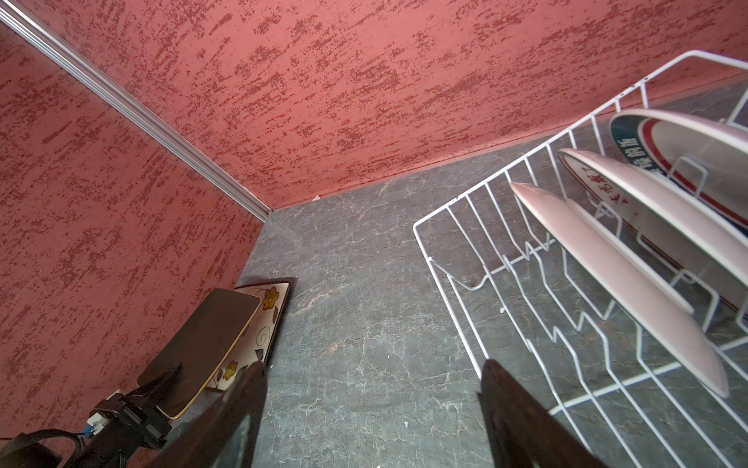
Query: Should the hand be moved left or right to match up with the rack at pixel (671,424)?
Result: right
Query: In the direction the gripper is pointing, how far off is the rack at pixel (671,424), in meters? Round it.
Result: 0.07
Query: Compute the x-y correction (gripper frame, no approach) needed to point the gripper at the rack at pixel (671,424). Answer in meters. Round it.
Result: right by 0.26, down by 0.15
